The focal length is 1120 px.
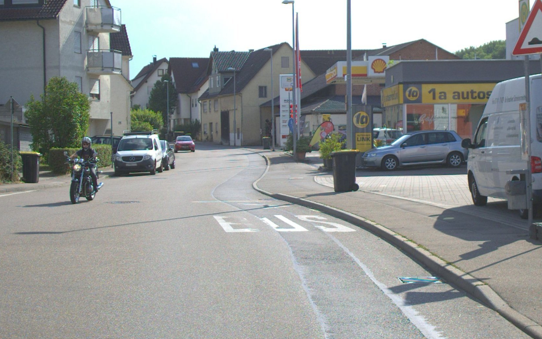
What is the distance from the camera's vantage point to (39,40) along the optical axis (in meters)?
67.2

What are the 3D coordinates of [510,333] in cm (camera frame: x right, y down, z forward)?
(194, 132, 905)

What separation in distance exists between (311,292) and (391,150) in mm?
32615

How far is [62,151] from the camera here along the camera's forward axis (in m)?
46.6

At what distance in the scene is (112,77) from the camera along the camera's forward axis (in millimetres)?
73683

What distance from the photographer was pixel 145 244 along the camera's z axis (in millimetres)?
16275

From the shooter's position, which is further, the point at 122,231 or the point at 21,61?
the point at 21,61

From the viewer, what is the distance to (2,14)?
219ft

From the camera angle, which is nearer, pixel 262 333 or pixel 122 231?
pixel 262 333

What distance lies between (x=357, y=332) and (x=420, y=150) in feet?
115

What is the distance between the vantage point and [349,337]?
29.0 ft

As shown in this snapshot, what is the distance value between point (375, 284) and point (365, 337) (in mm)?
3267

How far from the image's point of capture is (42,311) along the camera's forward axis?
10.0 m

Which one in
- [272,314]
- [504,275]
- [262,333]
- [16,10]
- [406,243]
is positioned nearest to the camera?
[262,333]

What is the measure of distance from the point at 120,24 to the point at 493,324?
63.4 meters

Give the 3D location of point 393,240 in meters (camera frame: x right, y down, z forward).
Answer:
(1.89, 1.08, 17.25)

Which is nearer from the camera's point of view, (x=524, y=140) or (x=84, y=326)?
(x=84, y=326)

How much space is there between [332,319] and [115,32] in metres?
66.6

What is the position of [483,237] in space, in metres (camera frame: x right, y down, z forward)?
(3.07, 0.97, 16.10)

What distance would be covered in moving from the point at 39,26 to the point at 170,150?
20585 mm

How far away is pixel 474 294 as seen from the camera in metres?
11.3

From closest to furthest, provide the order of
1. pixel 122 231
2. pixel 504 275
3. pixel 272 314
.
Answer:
pixel 272 314
pixel 504 275
pixel 122 231

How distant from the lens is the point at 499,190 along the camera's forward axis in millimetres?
21322
